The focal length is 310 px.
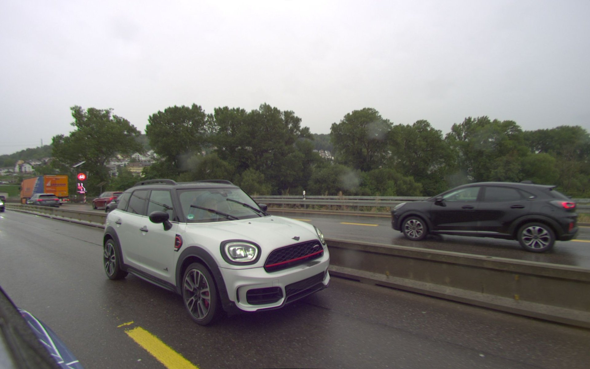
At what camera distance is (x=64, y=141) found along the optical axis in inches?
3034

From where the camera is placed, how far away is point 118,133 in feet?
250

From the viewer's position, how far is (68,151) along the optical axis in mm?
77148

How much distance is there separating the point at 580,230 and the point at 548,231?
501 millimetres

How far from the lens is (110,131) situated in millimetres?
74158

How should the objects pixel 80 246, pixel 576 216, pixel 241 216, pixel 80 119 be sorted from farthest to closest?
pixel 80 119 > pixel 80 246 > pixel 576 216 > pixel 241 216

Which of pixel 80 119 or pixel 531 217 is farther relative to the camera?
pixel 80 119

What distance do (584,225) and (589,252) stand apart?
0.54 m

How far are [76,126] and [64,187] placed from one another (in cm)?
4646

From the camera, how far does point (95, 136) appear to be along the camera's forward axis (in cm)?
7477

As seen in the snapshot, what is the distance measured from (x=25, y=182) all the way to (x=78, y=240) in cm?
4947

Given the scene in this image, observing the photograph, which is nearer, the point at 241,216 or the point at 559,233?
the point at 241,216

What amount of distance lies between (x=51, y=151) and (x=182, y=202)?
90.9 meters

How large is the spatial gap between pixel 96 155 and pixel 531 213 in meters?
84.7

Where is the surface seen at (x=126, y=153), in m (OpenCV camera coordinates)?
(-42.19, -7.47, 78.86)

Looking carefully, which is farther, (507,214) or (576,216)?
(507,214)

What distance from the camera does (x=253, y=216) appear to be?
16.1 ft

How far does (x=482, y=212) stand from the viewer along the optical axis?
285 inches

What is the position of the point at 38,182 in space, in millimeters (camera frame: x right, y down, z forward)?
(-33398, -74, 40630)

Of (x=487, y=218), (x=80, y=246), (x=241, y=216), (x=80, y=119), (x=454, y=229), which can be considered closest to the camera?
(x=241, y=216)

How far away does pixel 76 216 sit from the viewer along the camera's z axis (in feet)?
47.9

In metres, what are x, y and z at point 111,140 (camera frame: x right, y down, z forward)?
(-43.37, -10.02, 74.14)

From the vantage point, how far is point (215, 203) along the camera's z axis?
538 cm
